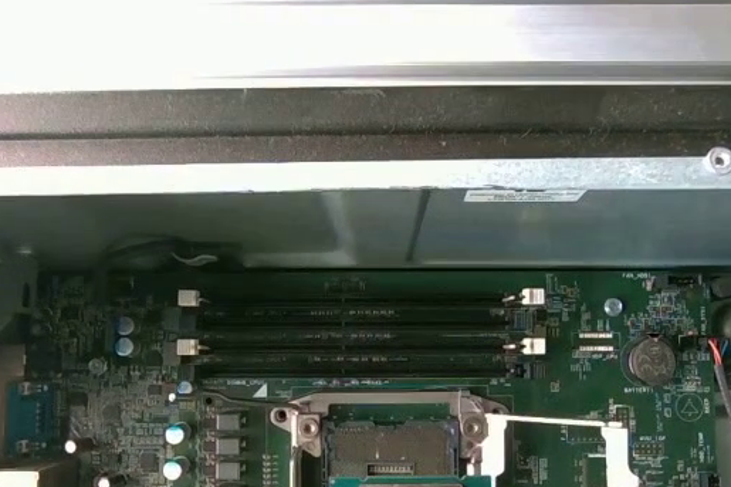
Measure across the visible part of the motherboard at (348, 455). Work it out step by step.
Actual span: about 29.8 cm
Edges: (7, 465), (714, 446)
Apparent span = sqrt((714 - 7)^2 + (465 - 446)^2) = 707 px
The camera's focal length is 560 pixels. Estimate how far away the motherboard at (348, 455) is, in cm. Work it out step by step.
Depth = focal length * actual span / apparent span = 560 * 29.8 / 707 = 23.6 cm
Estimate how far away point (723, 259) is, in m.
0.227
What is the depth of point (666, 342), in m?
0.240
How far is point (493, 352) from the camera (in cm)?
24.3
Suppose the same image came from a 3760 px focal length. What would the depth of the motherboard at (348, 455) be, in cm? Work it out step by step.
Depth = focal length * actual span / apparent span = 3760 * 29.8 / 707 = 158.5 cm
